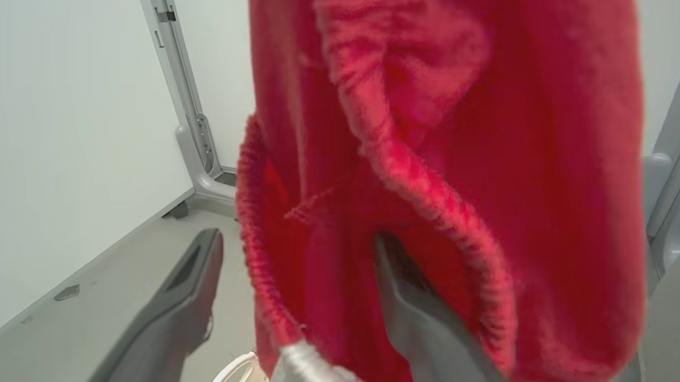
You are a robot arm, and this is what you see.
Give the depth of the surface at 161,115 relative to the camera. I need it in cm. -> roughly 84.6 centimeters
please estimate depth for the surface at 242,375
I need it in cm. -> roughly 44.3 centimeters
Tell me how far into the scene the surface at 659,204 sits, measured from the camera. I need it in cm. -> roughly 68.5 centimeters
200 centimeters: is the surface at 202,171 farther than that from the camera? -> no
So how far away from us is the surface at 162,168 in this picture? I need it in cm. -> roughly 87.5 centimeters
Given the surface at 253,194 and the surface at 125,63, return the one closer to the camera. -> the surface at 253,194
